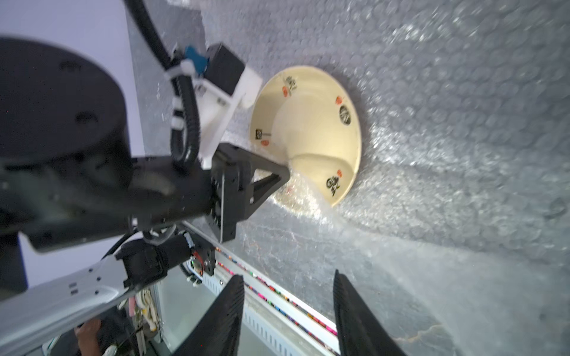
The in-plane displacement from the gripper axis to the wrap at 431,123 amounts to 0.116 m to the right and 0.052 m up.
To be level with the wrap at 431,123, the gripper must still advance 0.097 m.
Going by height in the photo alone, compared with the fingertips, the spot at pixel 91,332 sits lower.
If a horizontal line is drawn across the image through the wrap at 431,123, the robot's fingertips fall below it.
